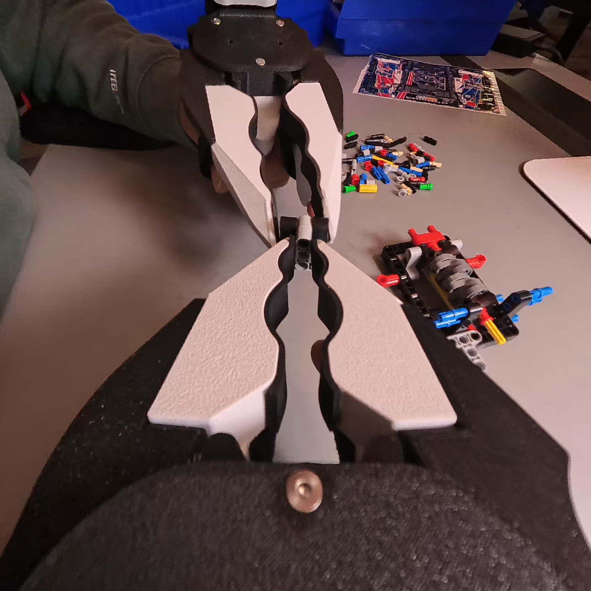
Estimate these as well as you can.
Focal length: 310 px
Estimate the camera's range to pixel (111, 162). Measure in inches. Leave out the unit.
12.1

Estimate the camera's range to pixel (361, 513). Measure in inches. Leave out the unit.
2.0

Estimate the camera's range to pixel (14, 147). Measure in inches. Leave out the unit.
10.0

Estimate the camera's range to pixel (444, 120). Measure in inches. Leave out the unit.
14.7

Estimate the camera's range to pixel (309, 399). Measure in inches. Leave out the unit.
7.0

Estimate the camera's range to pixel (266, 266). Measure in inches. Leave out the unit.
4.4

